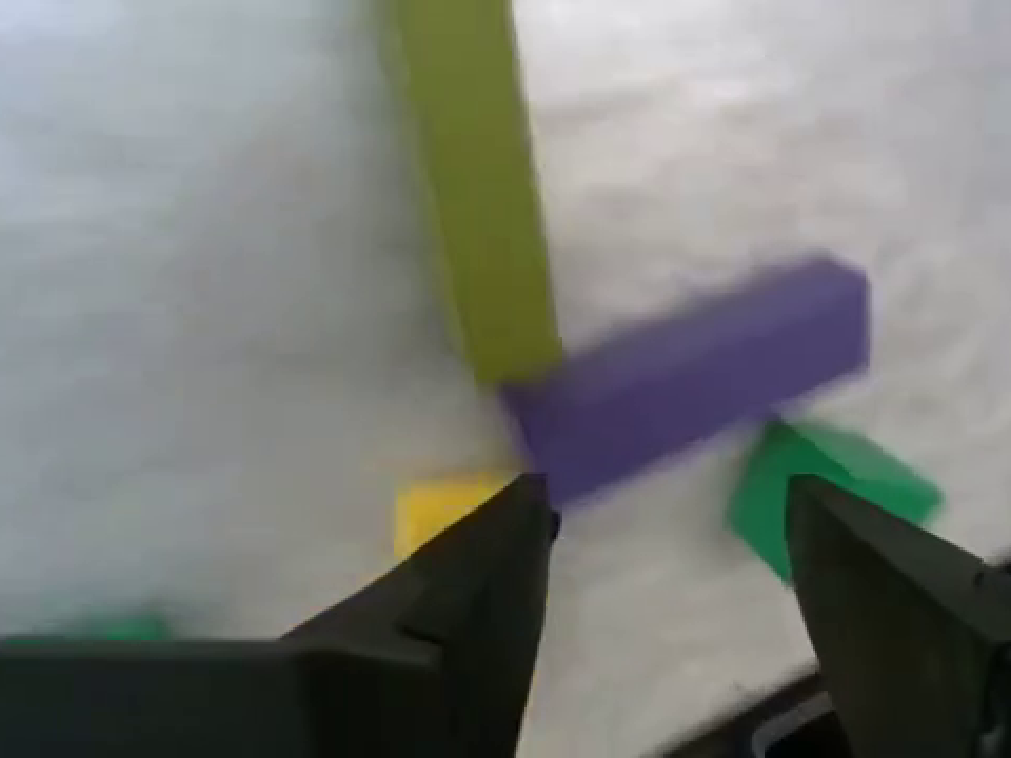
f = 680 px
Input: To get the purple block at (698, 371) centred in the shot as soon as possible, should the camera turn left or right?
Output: right
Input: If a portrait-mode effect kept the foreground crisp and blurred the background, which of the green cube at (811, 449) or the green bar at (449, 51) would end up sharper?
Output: the green bar
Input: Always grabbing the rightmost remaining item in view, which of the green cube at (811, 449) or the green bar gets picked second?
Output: the green bar
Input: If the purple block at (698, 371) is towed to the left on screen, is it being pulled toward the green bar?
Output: yes
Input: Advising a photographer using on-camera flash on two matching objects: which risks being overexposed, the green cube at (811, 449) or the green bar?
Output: the green bar
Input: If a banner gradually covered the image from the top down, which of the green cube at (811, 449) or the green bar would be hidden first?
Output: the green bar
